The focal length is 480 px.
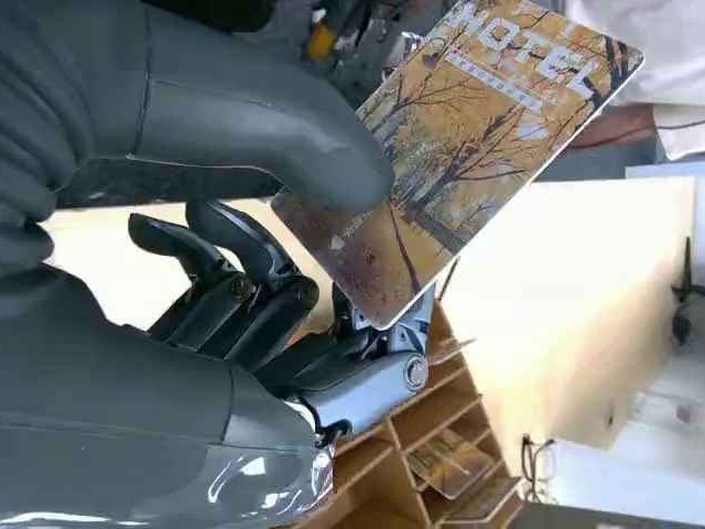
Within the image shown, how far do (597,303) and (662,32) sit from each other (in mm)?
529

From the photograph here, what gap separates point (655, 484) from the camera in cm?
61.4

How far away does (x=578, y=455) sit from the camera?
26.94 inches

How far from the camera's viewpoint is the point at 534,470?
68.7 cm

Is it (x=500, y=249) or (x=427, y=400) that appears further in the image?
(x=500, y=249)

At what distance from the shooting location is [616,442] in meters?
1.03

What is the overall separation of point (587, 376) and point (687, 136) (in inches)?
21.75

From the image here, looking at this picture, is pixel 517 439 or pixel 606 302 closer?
pixel 517 439

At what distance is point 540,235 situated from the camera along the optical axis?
68.9 cm

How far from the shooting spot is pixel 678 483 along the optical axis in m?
0.60

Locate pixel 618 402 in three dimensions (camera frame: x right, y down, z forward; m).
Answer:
(0.611, 0.318, 1.050)

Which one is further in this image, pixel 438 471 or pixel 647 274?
pixel 647 274

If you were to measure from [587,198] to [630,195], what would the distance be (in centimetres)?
28.8

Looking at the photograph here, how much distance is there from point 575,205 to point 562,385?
307 millimetres

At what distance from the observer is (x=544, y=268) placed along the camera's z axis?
706mm

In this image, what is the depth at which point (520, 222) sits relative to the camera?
25.14 inches

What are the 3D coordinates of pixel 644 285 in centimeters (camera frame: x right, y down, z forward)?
(75.3, 5.5, 117.5)

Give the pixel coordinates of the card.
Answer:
(466, 144)
